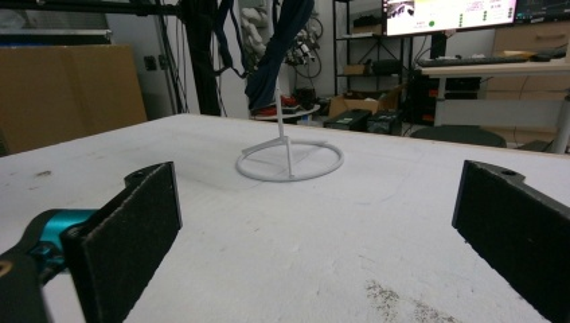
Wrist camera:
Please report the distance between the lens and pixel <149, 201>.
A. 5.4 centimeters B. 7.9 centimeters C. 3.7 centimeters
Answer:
B
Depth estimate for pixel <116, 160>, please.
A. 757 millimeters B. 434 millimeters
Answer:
B
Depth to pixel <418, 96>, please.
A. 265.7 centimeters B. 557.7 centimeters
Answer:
A
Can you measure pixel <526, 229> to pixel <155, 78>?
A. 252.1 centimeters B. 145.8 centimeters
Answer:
A
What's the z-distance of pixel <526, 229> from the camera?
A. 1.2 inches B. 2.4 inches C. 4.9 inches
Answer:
B
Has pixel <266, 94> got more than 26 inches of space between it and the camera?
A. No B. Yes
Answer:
A
